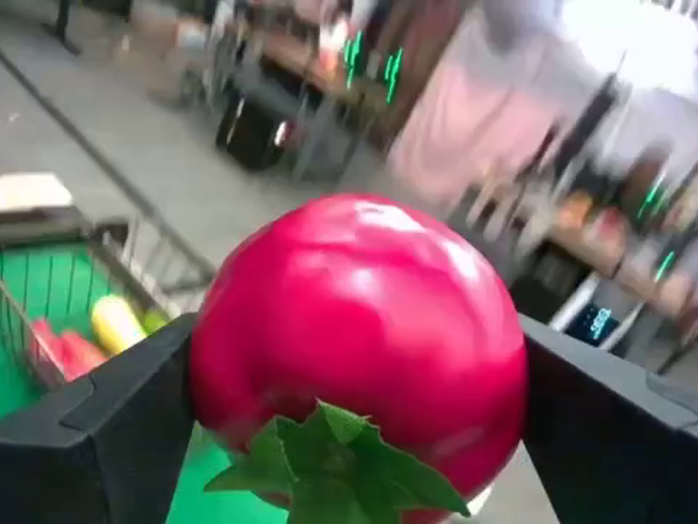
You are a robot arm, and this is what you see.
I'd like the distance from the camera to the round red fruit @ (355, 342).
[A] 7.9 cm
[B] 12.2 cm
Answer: A
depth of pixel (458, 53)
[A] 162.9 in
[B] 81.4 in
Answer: A
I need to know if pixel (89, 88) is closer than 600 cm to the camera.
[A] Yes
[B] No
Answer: A
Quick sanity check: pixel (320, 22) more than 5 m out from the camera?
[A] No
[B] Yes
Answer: A
